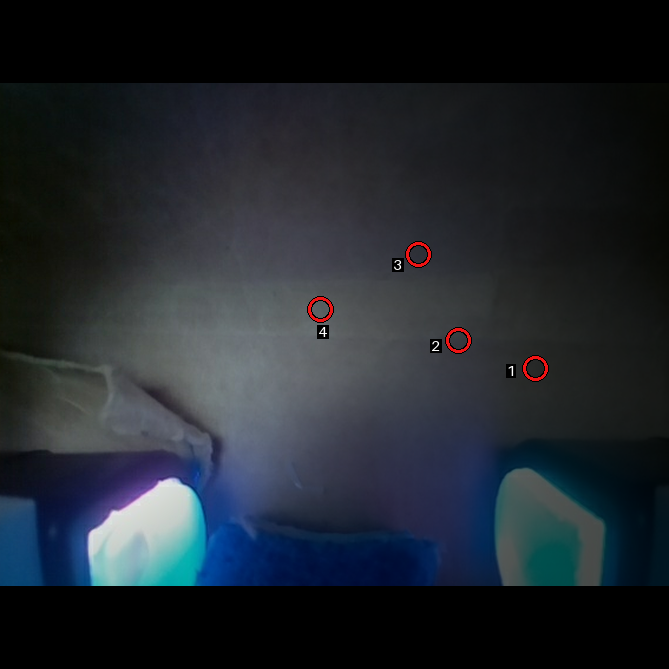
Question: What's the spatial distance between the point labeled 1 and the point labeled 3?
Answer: About 2.5 cm.

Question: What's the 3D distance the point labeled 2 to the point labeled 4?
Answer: About 2.3 cm.

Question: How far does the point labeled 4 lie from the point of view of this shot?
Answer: About 6.4 cm.

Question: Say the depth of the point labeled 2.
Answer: About 6.1 cm.

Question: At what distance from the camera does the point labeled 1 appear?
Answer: About 5.9 cm.

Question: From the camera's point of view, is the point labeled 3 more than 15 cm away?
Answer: Nope.

